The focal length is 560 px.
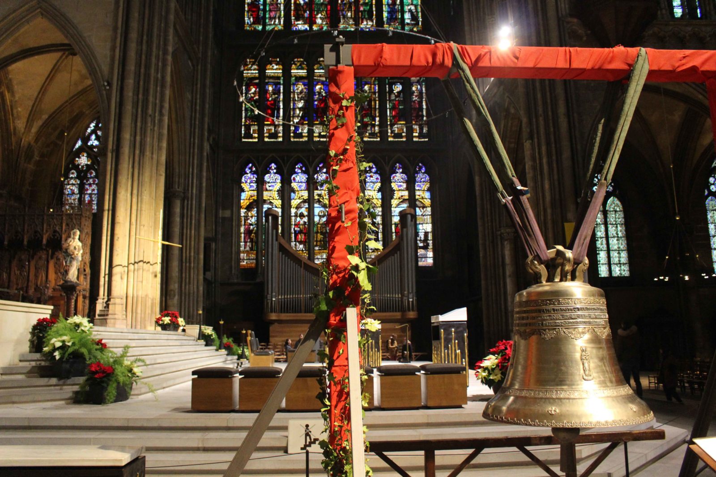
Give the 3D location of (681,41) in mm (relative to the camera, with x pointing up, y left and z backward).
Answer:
(4163, -6836, -11883)

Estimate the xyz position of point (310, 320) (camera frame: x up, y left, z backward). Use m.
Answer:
(-2.54, 1.46, -17.33)

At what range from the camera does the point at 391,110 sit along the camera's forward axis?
23.1 m

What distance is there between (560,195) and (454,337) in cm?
511

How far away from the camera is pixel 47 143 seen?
18.6 metres

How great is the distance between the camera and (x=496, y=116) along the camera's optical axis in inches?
632

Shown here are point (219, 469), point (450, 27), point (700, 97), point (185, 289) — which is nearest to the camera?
point (219, 469)

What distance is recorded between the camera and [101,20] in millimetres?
12609

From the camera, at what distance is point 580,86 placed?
1198 centimetres

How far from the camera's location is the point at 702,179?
16406 millimetres

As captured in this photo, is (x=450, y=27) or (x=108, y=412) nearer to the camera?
(x=108, y=412)

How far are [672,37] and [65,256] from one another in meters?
13.3

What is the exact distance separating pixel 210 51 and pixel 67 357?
1517cm

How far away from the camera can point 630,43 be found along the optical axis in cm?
1143

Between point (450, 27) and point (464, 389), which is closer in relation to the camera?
point (464, 389)

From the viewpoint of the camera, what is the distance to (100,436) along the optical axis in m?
4.90

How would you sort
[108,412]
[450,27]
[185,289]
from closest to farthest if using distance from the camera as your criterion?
[108,412]
[185,289]
[450,27]

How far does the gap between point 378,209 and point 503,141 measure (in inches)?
302

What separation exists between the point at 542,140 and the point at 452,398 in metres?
7.67

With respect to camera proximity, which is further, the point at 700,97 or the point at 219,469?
the point at 700,97

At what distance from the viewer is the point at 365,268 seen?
96.4 inches

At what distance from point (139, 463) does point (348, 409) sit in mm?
883

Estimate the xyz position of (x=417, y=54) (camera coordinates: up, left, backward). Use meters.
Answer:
(0.88, -0.28, -2.69)
